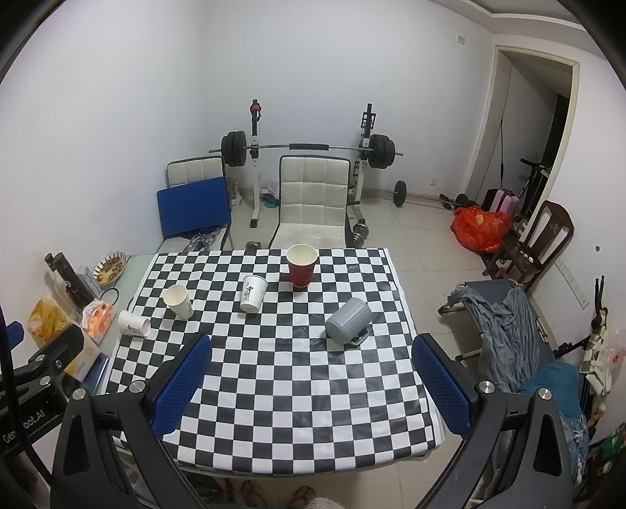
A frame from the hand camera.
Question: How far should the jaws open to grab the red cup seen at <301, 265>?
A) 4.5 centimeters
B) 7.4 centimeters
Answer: B) 7.4 centimeters

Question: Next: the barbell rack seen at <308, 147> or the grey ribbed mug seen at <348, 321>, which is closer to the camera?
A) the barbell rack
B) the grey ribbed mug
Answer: B) the grey ribbed mug

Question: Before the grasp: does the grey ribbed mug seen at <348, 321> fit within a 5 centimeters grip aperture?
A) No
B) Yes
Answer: A) No

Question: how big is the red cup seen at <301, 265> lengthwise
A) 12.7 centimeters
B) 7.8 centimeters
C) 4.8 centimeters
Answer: A) 12.7 centimeters

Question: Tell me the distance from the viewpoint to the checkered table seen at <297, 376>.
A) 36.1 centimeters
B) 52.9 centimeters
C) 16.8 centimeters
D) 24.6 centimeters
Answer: B) 52.9 centimeters

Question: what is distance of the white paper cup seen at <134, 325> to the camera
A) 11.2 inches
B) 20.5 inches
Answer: B) 20.5 inches

